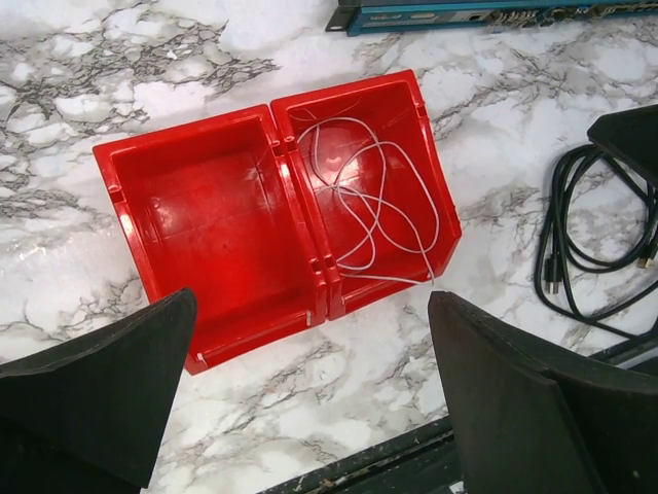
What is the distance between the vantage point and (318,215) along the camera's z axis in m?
0.296

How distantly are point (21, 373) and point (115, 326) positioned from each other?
0.033 m

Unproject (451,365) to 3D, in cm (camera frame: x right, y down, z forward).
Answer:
(3.7, 3.5, 12.4)

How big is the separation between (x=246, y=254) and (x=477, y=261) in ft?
0.796

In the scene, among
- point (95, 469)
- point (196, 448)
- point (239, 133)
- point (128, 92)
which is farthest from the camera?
point (196, 448)

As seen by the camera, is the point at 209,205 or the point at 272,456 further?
the point at 272,456

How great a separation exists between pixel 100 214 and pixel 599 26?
572 millimetres

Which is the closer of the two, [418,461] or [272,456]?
[272,456]

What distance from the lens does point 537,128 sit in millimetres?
445

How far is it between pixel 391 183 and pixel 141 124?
0.228 meters

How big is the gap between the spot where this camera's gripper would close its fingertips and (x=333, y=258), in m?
0.152

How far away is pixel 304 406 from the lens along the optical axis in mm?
383

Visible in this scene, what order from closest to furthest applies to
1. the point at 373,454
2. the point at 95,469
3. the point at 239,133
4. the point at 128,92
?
the point at 95,469
the point at 239,133
the point at 128,92
the point at 373,454

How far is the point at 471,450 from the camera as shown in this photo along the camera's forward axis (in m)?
0.107

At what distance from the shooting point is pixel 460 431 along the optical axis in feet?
0.382

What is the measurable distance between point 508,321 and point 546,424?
1.334 feet

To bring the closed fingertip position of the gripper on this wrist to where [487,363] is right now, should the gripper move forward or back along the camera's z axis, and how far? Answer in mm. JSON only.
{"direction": "back", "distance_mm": 53}

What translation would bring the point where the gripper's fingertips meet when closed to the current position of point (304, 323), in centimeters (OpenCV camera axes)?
(-1.6, 4.2, 19.2)

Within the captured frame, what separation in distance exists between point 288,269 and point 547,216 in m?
0.298

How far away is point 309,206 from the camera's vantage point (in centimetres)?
29.3

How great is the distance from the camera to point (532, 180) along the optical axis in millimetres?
446

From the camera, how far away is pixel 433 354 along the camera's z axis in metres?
0.419

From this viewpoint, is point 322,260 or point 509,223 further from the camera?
point 509,223

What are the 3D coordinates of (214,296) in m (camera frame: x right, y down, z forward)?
(-0.103, 0.039, 0.352)

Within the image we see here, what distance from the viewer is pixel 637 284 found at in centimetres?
49.2

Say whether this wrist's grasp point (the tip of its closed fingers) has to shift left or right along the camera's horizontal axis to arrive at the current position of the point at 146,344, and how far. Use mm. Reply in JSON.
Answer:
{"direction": "left", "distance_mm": 43}

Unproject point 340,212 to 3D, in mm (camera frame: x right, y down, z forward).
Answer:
(8, -37, 381)
